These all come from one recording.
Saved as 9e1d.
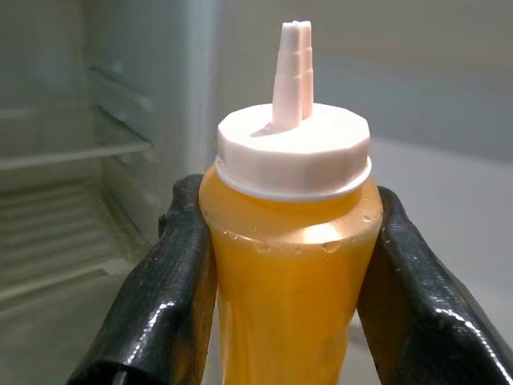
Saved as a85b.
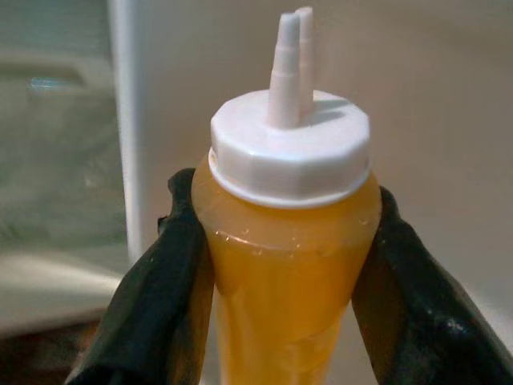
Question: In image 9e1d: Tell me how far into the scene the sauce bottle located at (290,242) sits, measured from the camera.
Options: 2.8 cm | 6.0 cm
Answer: 6.0 cm

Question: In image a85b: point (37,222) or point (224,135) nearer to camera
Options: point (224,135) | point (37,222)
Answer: point (224,135)

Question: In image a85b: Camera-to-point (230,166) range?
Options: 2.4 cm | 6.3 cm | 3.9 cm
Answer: 6.3 cm

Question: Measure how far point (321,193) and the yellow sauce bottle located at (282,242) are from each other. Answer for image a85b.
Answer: 1.2 cm

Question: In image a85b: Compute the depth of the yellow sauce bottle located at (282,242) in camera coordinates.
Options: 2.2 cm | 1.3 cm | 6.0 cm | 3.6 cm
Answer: 6.0 cm

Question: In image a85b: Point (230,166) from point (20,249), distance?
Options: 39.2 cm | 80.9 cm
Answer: 39.2 cm

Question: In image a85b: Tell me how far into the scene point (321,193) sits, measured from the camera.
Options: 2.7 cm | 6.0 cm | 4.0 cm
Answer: 6.0 cm

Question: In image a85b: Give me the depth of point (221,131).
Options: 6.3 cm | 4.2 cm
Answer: 6.3 cm

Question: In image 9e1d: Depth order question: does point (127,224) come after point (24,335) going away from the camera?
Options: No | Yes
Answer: Yes

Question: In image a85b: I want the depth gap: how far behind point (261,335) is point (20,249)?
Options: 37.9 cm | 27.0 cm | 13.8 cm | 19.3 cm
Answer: 27.0 cm

